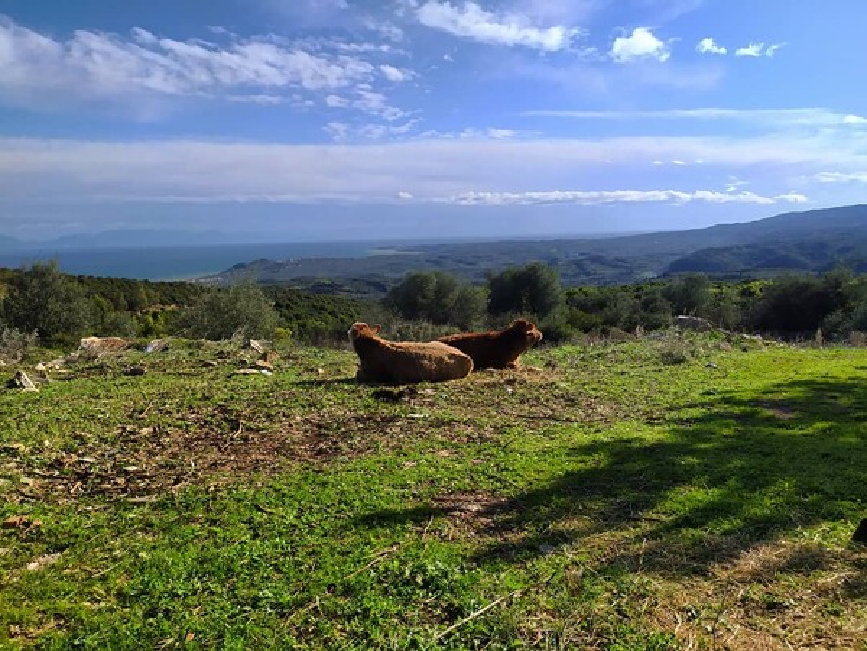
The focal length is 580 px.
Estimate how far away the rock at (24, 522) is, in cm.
476.6
